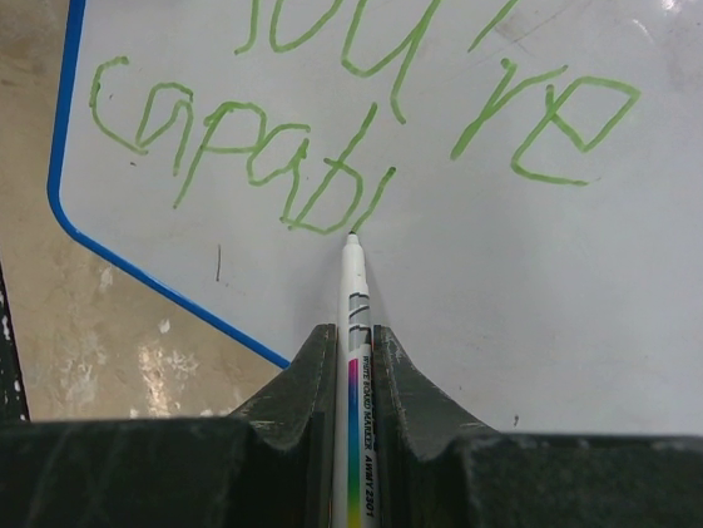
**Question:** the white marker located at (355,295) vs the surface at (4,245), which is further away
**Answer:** surface at (4,245)

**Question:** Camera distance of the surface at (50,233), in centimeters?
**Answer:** 38.9

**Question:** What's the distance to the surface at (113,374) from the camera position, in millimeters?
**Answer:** 377

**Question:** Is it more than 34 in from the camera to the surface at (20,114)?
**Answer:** No

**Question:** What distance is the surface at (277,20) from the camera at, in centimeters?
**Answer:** 15.5

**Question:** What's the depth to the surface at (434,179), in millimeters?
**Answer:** 159

